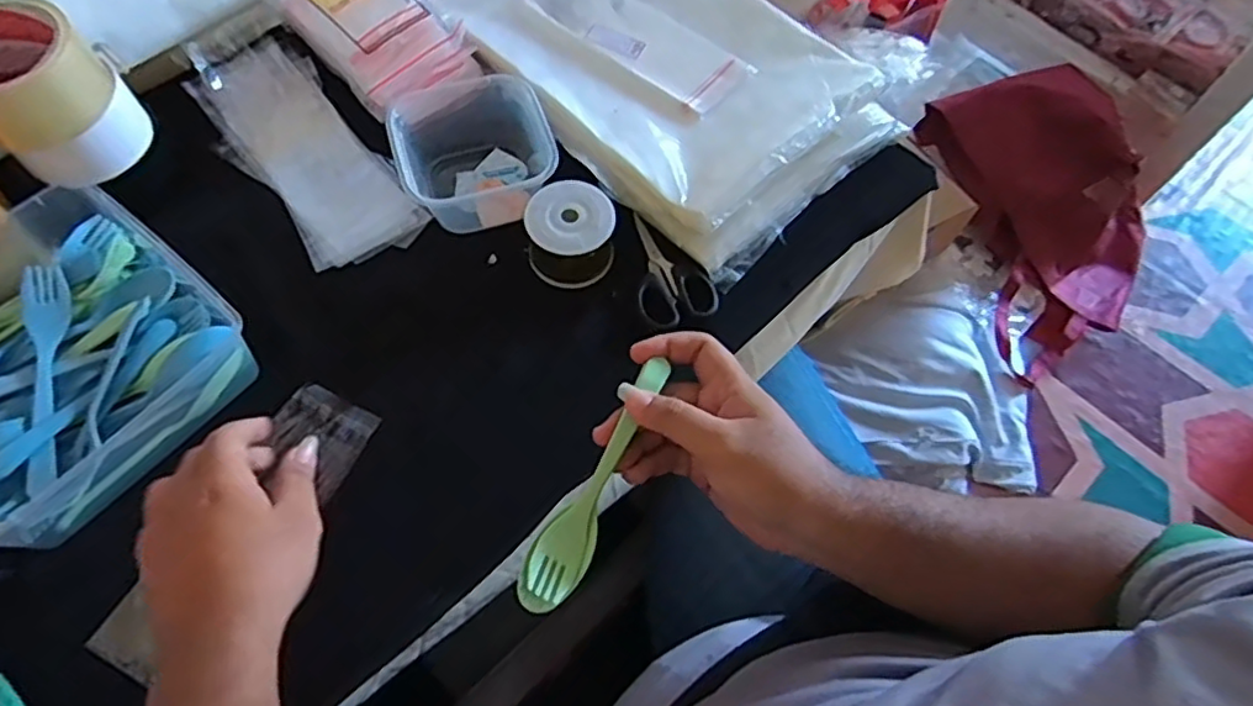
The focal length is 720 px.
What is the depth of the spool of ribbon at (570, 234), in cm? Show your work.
Edges: (570, 179), (570, 289)
Physical size ≈ 8.5 cm
Apparent size = 289 − 179 = 110 px
Depth = focal length × physical size / apparent size = 720 × 8.5 / 110 = 55.6 cm
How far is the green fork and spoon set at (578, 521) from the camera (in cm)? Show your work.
Edges: (670, 363), (528, 612)
Physical size ≈ 16.0 cm
Apparent size = √((670 − 528)² + (612 − 363)²) = 287 px
Depth = focal length × physical size / apparent size = 720 × 16.0 / 287 = 40.1 cm
